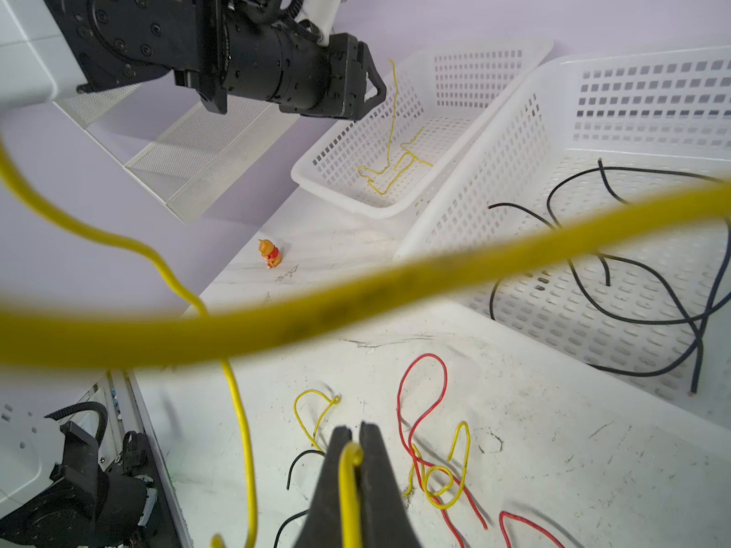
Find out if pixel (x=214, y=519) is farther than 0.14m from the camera Yes
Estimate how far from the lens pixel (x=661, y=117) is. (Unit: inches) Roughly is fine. About 14in
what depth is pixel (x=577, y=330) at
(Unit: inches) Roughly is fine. About 12in
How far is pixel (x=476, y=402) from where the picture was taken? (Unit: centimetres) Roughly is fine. About 30cm
